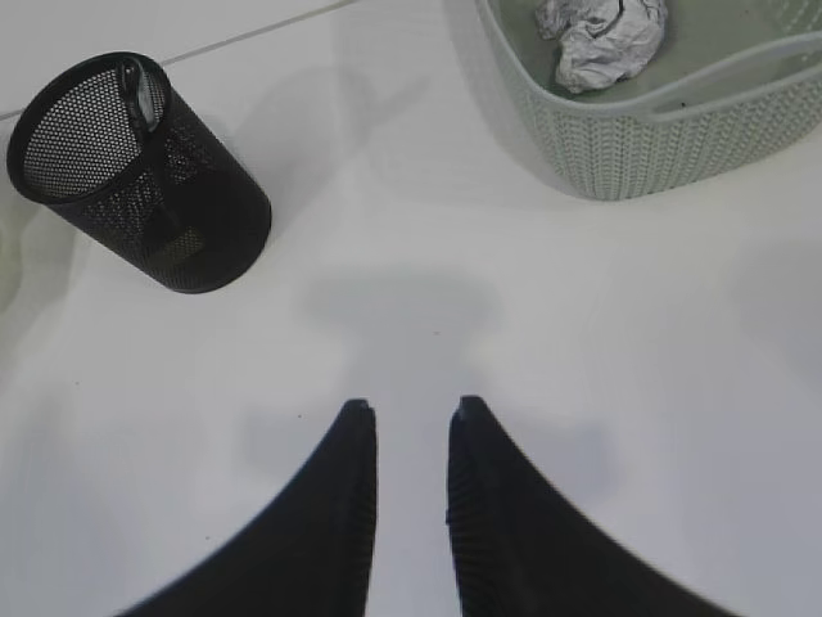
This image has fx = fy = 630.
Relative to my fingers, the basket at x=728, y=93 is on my right.
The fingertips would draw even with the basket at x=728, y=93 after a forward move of 14.0 centimeters.
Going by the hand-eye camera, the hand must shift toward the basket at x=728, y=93 up.
